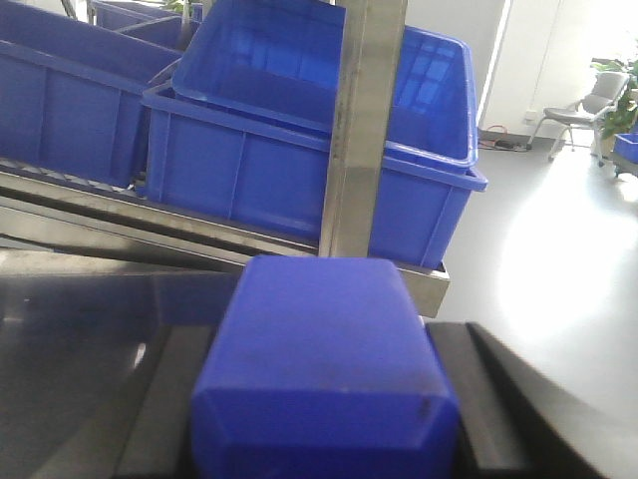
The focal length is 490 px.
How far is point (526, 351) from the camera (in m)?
1.835
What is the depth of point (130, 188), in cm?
73.6
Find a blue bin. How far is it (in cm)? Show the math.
Pixel: (322, 383)
Edges: (203, 367), (441, 367)
Apparent span = 441 - 203 = 238 px
True span ≈ 3.8 cm
Distance from the camera = focal length * true span / apparent span = 490 * 3.8 / 238 = 7.8 cm
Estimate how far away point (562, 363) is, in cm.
176.1
